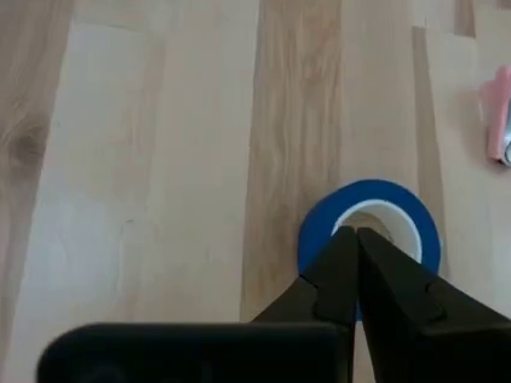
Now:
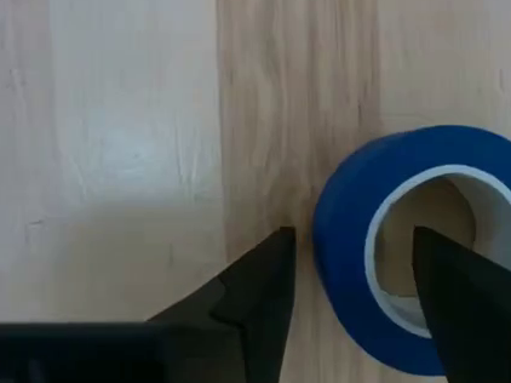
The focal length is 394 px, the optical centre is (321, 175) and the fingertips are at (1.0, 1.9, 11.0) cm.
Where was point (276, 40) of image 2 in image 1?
[284, 131]
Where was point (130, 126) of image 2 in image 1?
[195, 171]
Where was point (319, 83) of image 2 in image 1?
[306, 156]
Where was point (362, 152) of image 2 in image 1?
[328, 195]
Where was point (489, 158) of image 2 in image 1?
[398, 198]
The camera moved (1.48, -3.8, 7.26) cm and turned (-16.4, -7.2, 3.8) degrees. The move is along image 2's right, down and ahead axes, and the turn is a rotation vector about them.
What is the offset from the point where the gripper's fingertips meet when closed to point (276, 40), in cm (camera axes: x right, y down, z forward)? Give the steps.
Match in image 1: (284, 131)
Lens distortion: small
Without the rotation = (284, 131) rotated by (16.4, 7.2, -3.8) degrees = (326, 11)
Shift in x = 326 − 276 = 50 px
Pixels from centre = 326 − 321 = 5 px
Depth = (focal length × move right − pixels from centre × move ahead) / shift = (394 × 1.48 − 5 × 7.26) / 50 = (583.12 − 36.3) / 50 = 546.82 / 50 = 10.9 cm
Right of the camera = (x − centre x) × depth / focal length = (276 − 321) × 10.9 / 394 = -1.2 cm
Down from the camera = (y − centre y) × depth / focal length = (40 − 175) × 10.9 / 394 = -3.7 cm
Offset = (right, down, depth) − fingertips = (-1.2, -3.7, 10.9) − (1.0, 1.9, 11.0) = (-2.2, -5.6, -0.1) cm
Between the fingers? no
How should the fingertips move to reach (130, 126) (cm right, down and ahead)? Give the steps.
Match in image 1: (195, 171)
Lens distortion: small
Without the rotation = (195, 171) rotated by (16.4, 7.2, -3.8) degrees = (240, 64)
Shift in x = 240 − 130 = 110 px
Pixels from centre = 240 − 321 = -81 px
Depth = (focal length × move right − pixels from centre × move ahead) / shift = (394 × 1.48 − (-81) × 7.26) / 110 = (583.12 − (-588.06)) / 110 = 1171.18 / 110 = 10.6 cm
Right of the camera = (x − centre x) × depth / focal length = (130 − 321) × 10.6 / 394 = -5.1 cm
Down from the camera = (y − centre y) × depth / focal length = (126 − 175) × 10.6 / 394 = -1.3 cm
Offset = (right, down, depth) − fingertips = (-5.1, -1.3, 10.6) − (1.0, 1.9, 11.0) = (-6.1, -3.2, -0.4) cm
Between the fingers? no
